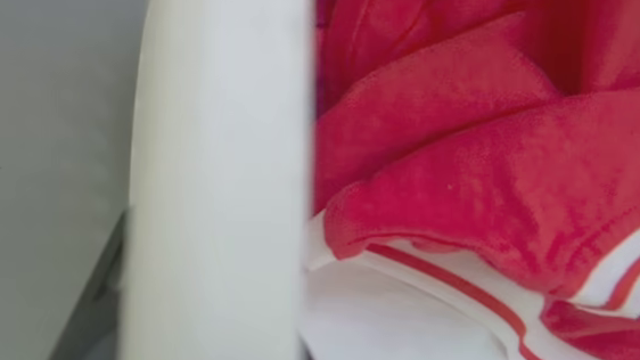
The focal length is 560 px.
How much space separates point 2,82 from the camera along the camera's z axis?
0.158 meters

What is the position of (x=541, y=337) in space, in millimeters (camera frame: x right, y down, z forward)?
(57, 42, 167)

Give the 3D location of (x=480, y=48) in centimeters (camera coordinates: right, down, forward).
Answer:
(3.7, -3.1, 14.8)

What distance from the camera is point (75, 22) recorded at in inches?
6.69

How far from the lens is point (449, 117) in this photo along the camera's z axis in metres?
0.146

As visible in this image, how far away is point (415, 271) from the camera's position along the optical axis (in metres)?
0.156

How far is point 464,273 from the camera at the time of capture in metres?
0.152

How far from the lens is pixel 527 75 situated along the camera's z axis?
147 millimetres

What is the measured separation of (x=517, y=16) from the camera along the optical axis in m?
0.153

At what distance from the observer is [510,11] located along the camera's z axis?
0.155 metres

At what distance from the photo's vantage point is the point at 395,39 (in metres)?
0.158
